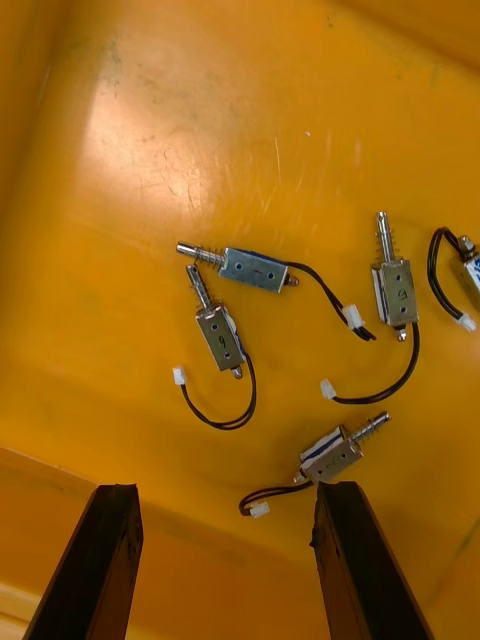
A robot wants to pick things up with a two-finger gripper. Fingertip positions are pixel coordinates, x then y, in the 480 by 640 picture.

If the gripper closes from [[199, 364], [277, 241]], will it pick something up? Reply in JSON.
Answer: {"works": true}

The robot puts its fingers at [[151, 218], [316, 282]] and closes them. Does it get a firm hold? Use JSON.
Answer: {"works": true}

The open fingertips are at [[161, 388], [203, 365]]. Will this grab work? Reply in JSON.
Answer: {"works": true}

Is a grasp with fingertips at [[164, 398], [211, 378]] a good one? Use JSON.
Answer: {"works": true}

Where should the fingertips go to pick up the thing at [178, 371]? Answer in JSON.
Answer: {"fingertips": [[167, 406], [215, 386]]}

